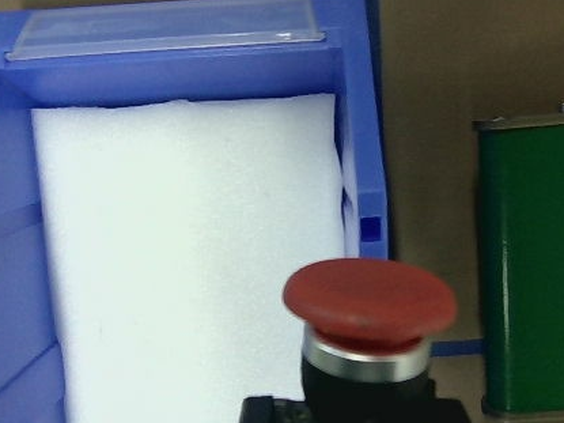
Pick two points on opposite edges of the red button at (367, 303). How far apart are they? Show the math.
Actual size ≈ 3.7 cm
Opposite edges: (286, 303), (455, 303)
Size in pixels = 455 - 286 = 169 px
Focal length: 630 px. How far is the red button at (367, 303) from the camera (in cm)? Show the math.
Depth = focal length * actual size / size in pixels = 630 * 3.7 / 169 = 13.8 cm
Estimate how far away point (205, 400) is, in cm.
37.6
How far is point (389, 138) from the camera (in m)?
0.38
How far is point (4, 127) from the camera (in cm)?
32.6
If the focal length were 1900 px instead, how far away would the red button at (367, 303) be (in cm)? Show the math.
Depth = focal length * actual size / size in pixels = 1900 * 3.7 / 169 = 41.6 cm
